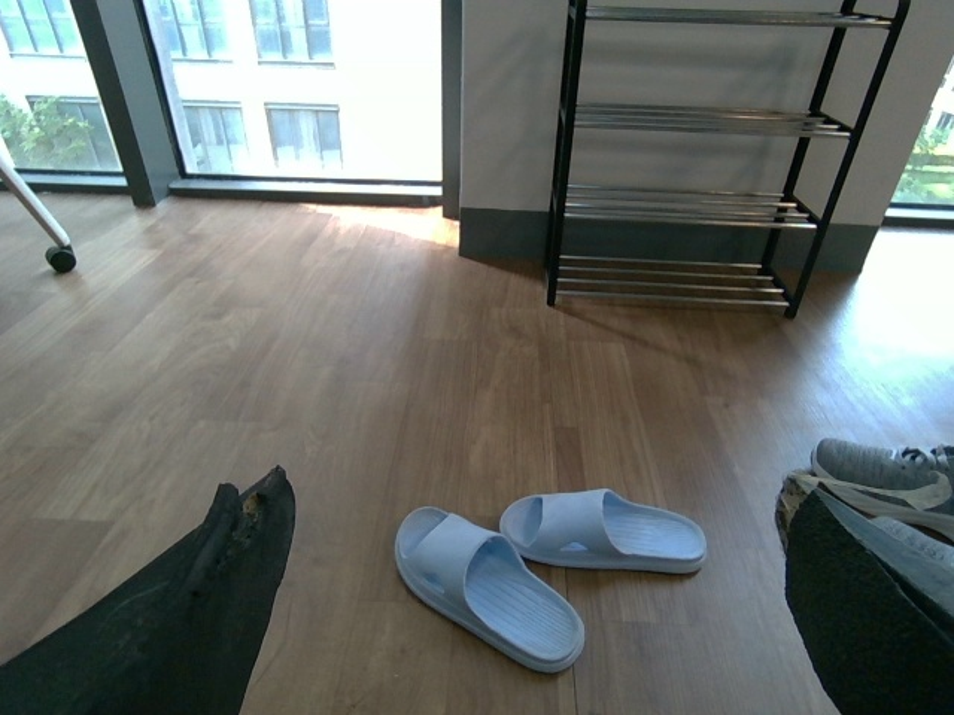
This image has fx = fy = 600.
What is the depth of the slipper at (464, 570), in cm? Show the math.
Actual span ~ 23.2 cm
Endpoints: (398, 529), (581, 644)
Apparent span = sqrt((581 - 398)**2 + (644 - 529)**2) = 216 px
Depth = focal length * actual span / apparent span = 600 * 23.2 / 216 = 64.4 cm
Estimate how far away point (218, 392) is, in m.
0.947
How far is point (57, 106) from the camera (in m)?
1.749
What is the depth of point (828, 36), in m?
1.095
